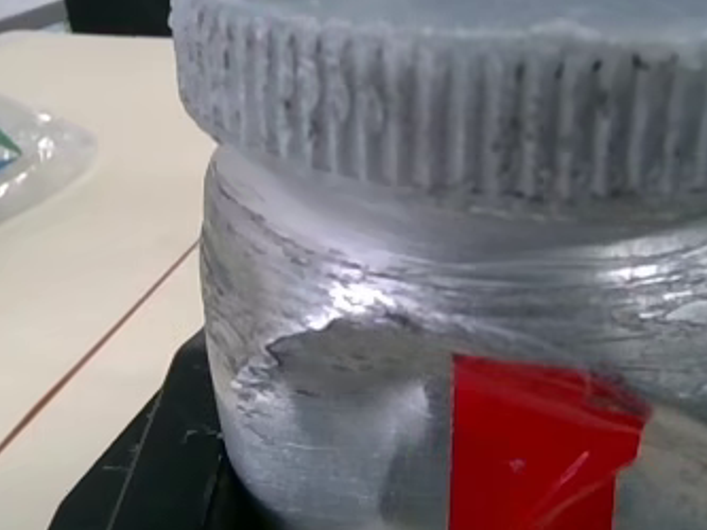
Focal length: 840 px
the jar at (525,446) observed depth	0.054 meters
